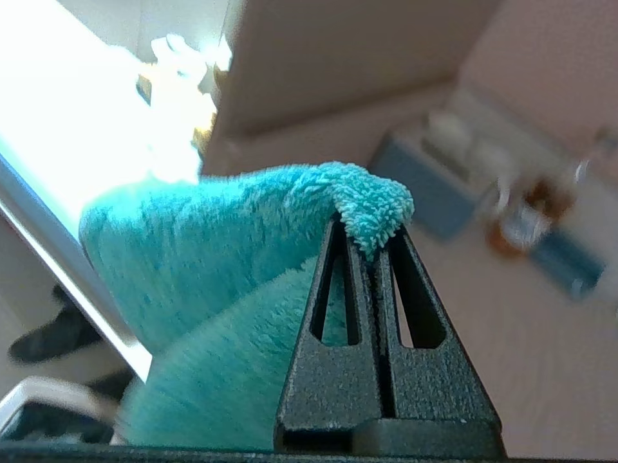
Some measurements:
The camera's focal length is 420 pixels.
Compare the depth of the surface at (302, 154) and the surface at (555, 213); which is closer to the camera?
Answer:
The surface at (302, 154)
What's the additional depth of the surface at (45, 321) compared with the surface at (557, 173)?
Answer:
56.8 centimetres
Depth estimate for the surface at (509, 374), please.
Answer:
47.2 centimetres
Estimate how far from the lens the surface at (445, 35) is.
Answer:
55.1 centimetres
From this vantage point, how far off is the surface at (496, 63)?
Answer:
66.8 centimetres
How much is the distance from the surface at (555, 213) to the surface at (45, 321)?
Answer:
122.7 centimetres
The surface at (445, 35) from the surface at (496, 63), distance?
Answer:
17.0 centimetres
